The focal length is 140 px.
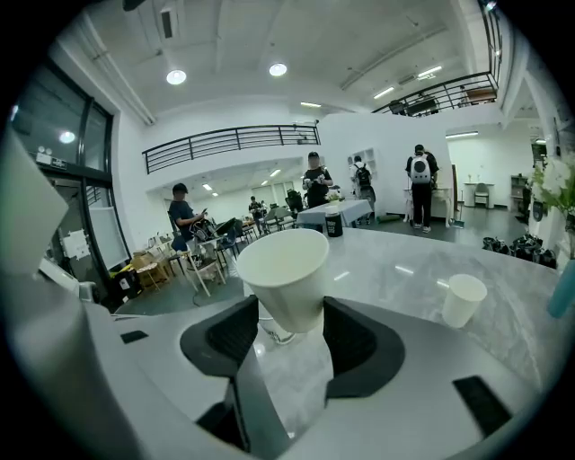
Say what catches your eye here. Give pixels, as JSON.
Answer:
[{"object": "tapered white paper cup", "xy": [286, 273]}]

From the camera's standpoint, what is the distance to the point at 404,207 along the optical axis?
2.74 meters

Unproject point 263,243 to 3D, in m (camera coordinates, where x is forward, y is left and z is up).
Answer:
(0.107, 0.022, -0.010)

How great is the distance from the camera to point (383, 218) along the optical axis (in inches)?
117.34

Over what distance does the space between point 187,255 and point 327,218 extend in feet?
5.44

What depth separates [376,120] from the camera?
257.0cm

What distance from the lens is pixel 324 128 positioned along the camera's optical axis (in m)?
4.18

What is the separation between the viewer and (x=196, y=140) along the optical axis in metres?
3.22

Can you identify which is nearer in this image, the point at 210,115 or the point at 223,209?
the point at 210,115

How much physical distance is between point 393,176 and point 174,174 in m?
5.97

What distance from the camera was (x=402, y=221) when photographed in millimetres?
2681

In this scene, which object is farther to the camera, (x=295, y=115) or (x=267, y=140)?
(x=295, y=115)

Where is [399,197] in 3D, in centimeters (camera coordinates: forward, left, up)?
(279.2, -269.3, 86.7)

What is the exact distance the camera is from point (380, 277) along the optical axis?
0.32m

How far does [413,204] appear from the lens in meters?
2.01

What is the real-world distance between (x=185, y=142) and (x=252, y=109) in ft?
8.44

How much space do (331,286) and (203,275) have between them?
7.784 ft

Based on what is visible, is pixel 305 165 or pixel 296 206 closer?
pixel 296 206
